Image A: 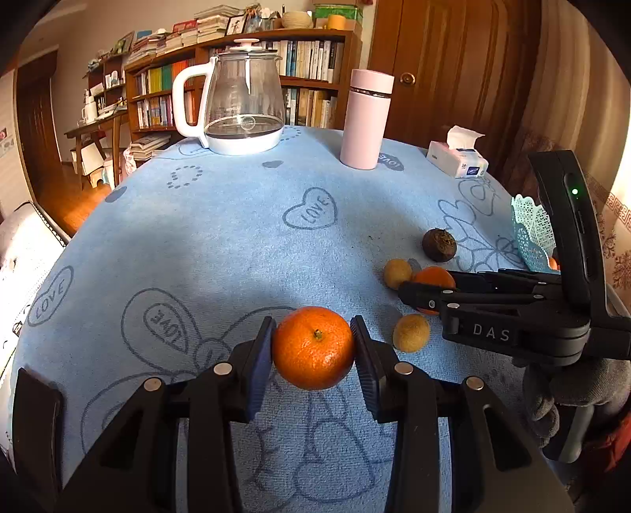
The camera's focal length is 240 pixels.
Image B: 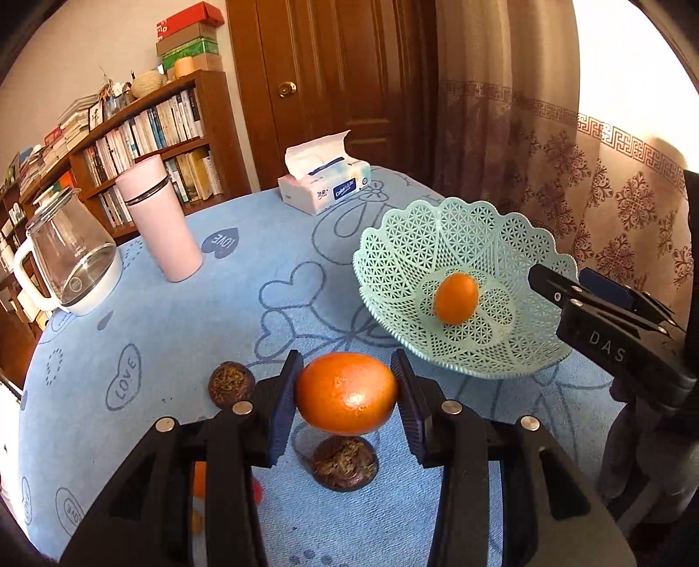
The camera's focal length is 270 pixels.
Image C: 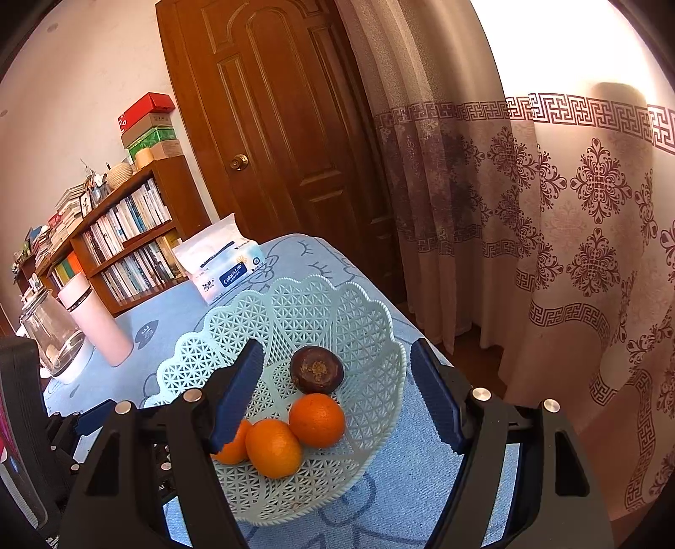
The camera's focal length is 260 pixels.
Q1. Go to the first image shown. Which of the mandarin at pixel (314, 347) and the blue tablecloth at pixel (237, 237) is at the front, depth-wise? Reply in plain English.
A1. Between the mandarin at pixel (314, 347) and the blue tablecloth at pixel (237, 237), the one more in the foreground is the mandarin.

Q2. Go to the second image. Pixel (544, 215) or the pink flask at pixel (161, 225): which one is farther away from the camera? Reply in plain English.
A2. Comparing pixel (544, 215) with the pink flask at pixel (161, 225), the object at greater depth is pixel (544, 215).

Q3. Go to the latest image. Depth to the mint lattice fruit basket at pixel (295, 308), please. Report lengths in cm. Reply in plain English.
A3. The depth of the mint lattice fruit basket at pixel (295, 308) is 25.1 centimetres.

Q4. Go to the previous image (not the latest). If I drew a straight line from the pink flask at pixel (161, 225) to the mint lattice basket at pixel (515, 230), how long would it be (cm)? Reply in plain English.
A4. distance from the pink flask at pixel (161, 225) to the mint lattice basket at pixel (515, 230) is roughly 41.0 centimetres

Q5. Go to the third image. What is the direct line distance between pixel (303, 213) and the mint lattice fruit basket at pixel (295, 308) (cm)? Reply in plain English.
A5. The distance from pixel (303, 213) to the mint lattice fruit basket at pixel (295, 308) is 93.4 centimetres.

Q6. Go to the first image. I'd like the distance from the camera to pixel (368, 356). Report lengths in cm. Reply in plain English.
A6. From the lens, pixel (368, 356) is about 8.5 centimetres away.

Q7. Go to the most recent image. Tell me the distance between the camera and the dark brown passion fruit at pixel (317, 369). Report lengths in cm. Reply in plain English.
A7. The photo places the dark brown passion fruit at pixel (317, 369) at a depth of 18.9 centimetres.

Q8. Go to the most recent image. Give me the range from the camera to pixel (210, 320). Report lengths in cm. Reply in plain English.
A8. The camera is separated from pixel (210, 320) by 24.3 centimetres.

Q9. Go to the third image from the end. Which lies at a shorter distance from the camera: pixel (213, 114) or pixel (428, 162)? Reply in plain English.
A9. Between pixel (428, 162) and pixel (213, 114), the nearer to the camera turns out to be pixel (213, 114).

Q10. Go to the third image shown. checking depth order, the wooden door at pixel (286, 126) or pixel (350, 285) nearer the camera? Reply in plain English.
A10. Of the two, the wooden door at pixel (286, 126) and pixel (350, 285), the one nearest the camera is pixel (350, 285).

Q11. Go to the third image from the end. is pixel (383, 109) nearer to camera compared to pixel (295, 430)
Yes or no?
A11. no

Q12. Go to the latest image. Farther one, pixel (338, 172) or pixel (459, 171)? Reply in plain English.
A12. For pixel (338, 172) versus pixel (459, 171), the deeper object is pixel (338, 172).

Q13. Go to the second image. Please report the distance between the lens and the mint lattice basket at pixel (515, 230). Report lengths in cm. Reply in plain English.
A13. The mint lattice basket at pixel (515, 230) has a depth from the camera of 25.5 centimetres.

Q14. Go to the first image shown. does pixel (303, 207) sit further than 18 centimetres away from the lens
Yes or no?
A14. yes

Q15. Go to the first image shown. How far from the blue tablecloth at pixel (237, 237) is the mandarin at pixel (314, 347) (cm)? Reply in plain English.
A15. The vector from the mandarin at pixel (314, 347) to the blue tablecloth at pixel (237, 237) has a length of 15.7 centimetres.

